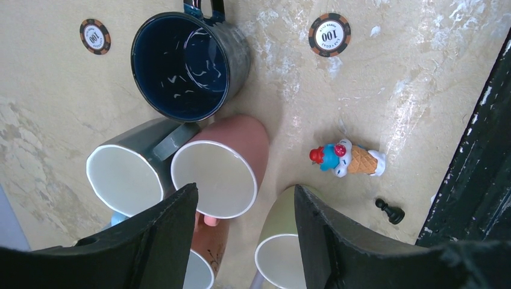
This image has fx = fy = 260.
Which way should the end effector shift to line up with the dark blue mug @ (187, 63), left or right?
Left
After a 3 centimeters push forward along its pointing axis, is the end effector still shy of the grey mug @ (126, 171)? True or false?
True
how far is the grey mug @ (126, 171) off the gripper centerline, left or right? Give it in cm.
Left 12.4 centimeters
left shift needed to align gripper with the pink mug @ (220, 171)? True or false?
True
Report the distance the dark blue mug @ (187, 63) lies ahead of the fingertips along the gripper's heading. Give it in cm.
17.8 centimeters
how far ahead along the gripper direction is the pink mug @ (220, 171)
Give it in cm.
6.7 centimeters
